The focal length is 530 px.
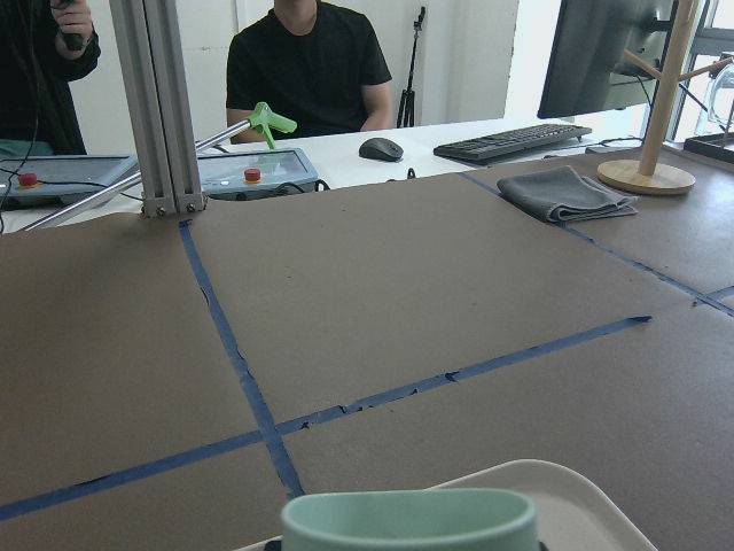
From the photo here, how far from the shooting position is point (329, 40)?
62.34 inches

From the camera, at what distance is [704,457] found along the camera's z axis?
0.31m

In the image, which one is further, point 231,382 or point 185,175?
point 185,175

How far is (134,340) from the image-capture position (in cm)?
40.1

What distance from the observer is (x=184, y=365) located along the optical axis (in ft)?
1.23

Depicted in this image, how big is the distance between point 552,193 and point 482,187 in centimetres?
10.1

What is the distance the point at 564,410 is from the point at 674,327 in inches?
6.11

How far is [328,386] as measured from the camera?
0.36 meters

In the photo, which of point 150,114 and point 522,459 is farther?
point 150,114

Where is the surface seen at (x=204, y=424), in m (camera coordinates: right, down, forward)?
(-0.099, 0.088, 0.324)

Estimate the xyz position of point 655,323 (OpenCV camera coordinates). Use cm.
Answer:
(23.4, 3.6, 43.3)

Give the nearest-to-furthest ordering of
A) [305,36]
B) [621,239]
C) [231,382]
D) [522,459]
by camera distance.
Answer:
1. [522,459]
2. [231,382]
3. [621,239]
4. [305,36]

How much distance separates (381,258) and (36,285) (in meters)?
0.31

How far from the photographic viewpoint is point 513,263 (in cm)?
52.5

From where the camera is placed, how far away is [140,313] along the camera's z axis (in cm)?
43.3

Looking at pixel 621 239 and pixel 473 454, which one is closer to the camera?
pixel 473 454

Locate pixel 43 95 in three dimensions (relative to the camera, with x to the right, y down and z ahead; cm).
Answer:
(-82.0, -46.2, 134.2)

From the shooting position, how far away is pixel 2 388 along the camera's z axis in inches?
13.78

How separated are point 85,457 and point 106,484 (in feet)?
0.09

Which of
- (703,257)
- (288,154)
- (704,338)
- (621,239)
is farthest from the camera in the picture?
(288,154)

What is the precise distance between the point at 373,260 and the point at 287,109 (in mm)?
1240

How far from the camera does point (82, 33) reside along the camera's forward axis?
1229 mm

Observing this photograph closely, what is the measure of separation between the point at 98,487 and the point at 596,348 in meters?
0.34
